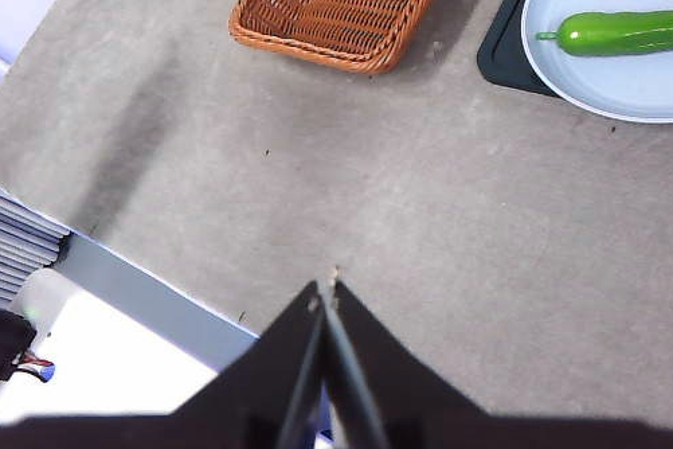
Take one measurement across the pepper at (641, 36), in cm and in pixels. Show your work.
Physical size ≈ 2.8 cm
Edges: (639, 12), (643, 52)
Apparent size = sqrt((643 - 639)^2 + (52 - 12)^2) = 40 px
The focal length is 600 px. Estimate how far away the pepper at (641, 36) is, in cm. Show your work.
Distance = focal length * physical size / apparent size = 600 * 2.8 / 40 = 42.0 cm
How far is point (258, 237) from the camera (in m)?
0.54
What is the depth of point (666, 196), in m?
0.41
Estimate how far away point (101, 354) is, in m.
0.57
